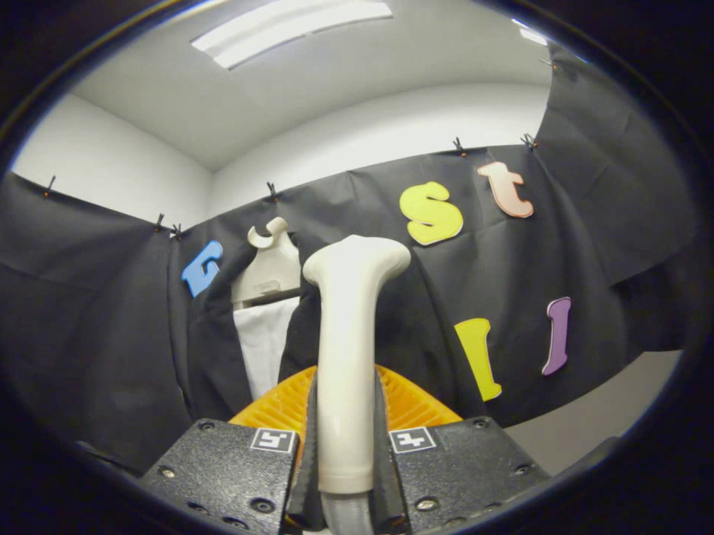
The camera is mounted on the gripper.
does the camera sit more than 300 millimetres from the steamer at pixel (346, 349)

no

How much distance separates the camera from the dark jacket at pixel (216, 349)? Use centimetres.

25.0

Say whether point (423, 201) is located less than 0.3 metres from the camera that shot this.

no

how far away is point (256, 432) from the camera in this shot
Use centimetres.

5.8

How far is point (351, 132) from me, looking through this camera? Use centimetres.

128.7

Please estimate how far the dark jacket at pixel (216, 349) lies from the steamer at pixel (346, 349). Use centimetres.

23.2

